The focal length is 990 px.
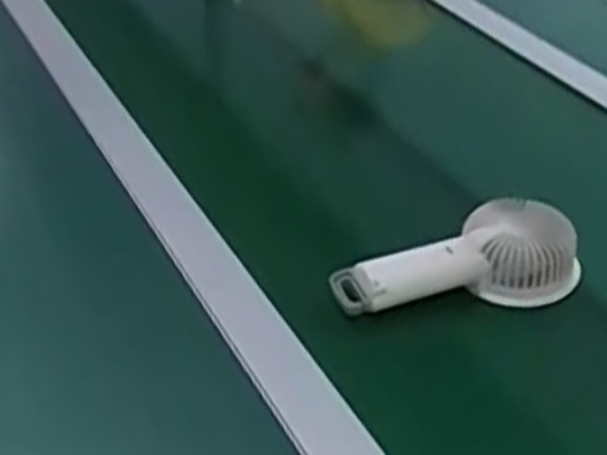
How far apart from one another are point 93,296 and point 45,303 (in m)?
0.045

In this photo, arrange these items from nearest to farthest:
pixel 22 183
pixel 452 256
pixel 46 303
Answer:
pixel 452 256 < pixel 22 183 < pixel 46 303

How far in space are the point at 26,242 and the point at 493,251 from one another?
1.406 feet

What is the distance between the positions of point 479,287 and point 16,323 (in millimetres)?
474

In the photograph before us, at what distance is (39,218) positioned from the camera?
0.888m

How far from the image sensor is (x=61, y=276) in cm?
93.8

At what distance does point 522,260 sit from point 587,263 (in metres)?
0.072

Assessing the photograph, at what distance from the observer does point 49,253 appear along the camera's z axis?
0.915 meters

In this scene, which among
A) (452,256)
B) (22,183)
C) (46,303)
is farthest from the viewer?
(46,303)

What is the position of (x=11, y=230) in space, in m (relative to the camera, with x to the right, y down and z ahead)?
(-0.254, 0.003, 0.882)

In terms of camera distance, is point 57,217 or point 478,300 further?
point 57,217

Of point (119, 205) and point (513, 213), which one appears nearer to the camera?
point (513, 213)

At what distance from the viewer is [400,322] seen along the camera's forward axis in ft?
2.244

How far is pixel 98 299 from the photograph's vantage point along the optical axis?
3.187 ft

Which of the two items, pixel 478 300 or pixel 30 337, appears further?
pixel 30 337

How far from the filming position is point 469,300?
691 mm

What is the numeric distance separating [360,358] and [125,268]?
35.0 centimetres

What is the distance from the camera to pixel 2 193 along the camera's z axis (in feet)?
2.848

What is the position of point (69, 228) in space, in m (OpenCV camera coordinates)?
(-0.209, 0.000, 0.902)

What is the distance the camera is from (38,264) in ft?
3.013

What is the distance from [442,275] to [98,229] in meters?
0.368

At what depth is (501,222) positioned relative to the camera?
2.253 feet

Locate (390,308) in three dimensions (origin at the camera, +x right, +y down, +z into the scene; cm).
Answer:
(6.0, 5.6, 67.8)
